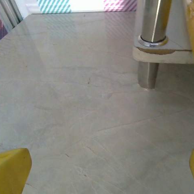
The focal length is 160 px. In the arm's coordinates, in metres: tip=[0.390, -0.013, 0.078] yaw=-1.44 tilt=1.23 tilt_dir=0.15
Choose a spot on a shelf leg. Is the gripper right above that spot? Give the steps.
Shelf leg: at (151, 41)
Where the gripper would land: (113, 187)
Offset right in the picture ~ 0.044 m
Offset up in the picture ~ 0.112 m
Picture right, in the arm's axes = (cos(yaw), sin(yaw)) = (cos(-1.44), sin(-1.44)) = (0.130, -0.991)
Picture up, in the arm's axes = (-sin(yaw), cos(yaw)) = (0.991, 0.130)
Move = offset right * picture right + offset up * picture up = 0.044 * (0.130, -0.991) + 0.112 * (0.991, 0.130) = (0.117, -0.029) m
Goal = tip + move = (0.390, -0.013) + (0.117, -0.029) = (0.507, -0.042) m
Distance to move = sqrt(0.117**2 + (-0.029)**2) = 0.121 m
Lined up (within 0.02 m)? 0.121 >= 0.02, so no
